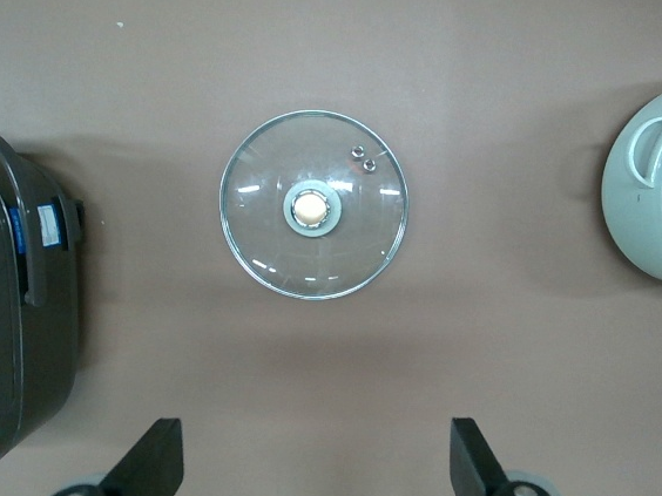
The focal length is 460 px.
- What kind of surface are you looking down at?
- A plain greyish-beige surface
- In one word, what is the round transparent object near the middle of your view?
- Lid
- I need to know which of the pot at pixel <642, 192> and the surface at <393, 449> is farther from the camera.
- The surface at <393, 449>.
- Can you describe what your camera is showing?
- A round glass lid with a pale knob lies on a plain greyish-beige surface, with part of a dark appliance or container at the left edge, part of a pale green object with a handle at the right edge, and two dark gripper fingers at the bottom.
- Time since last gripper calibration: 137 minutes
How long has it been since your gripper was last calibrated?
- It has been 137 minutes since my gripper was last calibrated.
